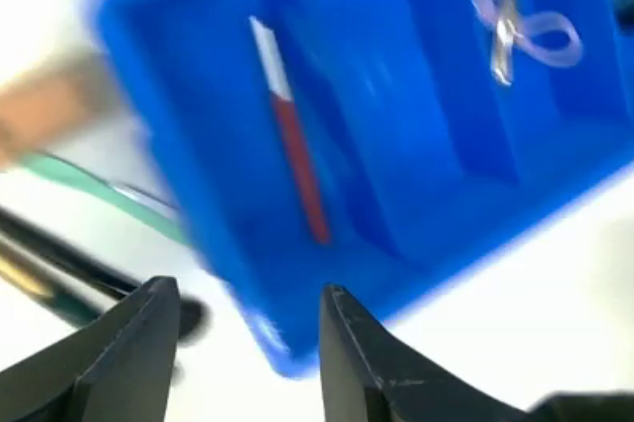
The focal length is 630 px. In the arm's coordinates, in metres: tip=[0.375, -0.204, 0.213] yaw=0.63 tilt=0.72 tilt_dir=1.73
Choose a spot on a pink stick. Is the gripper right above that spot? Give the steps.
Pink stick: at (292, 139)
Where the gripper would land: (119, 165)
Gap right in the image: about 0.094 m
Gap up in the image: about 0.012 m
Image right, in the arm's axes = (cos(yaw), sin(yaw)) = (cos(0.63), sin(0.63)) = (0.808, 0.589)
Image up, in the arm's axes = (-sin(yaw), cos(yaw)) = (-0.589, 0.808)
Move = gap right * image right + gap up * image up = 0.094 * (0.808, 0.589) + 0.012 * (-0.589, 0.808) = (0.069, 0.065) m
New position = tip + move = (0.375, -0.204) + (0.069, 0.065) = (0.444, -0.139) m
Distance to move = sqrt(0.069^2 + 0.065^2) = 0.095 m
Lined up (within 0.02 m)? 0.095 >= 0.02, so no
